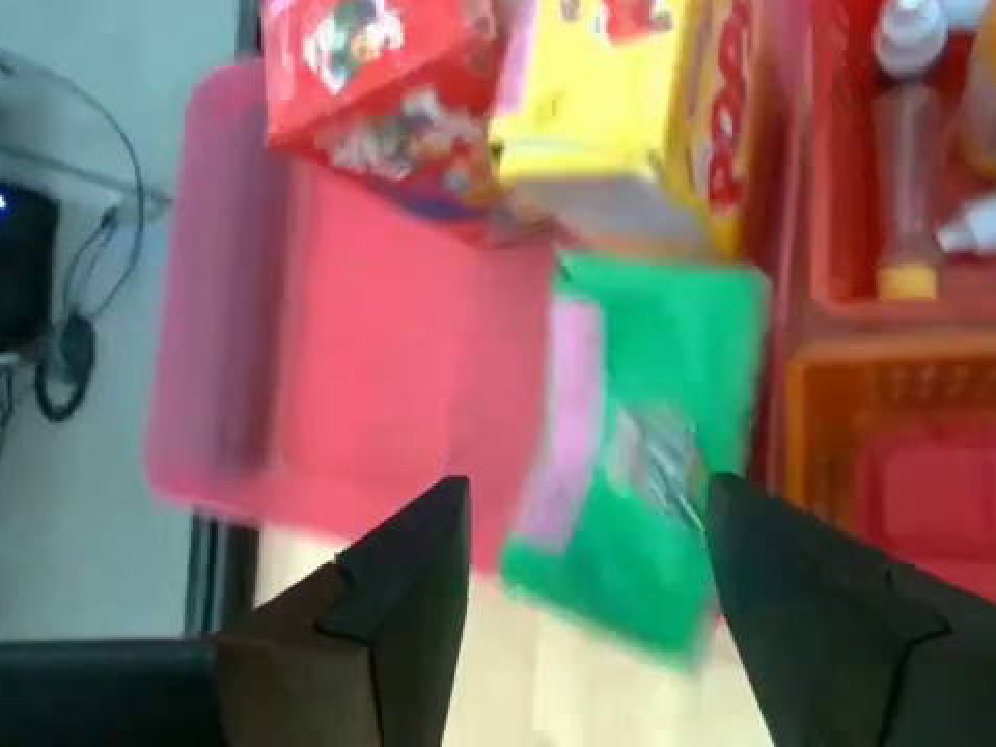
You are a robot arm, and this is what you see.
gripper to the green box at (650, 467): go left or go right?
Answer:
right
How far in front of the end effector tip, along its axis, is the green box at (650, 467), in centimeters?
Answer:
about 1.4 cm
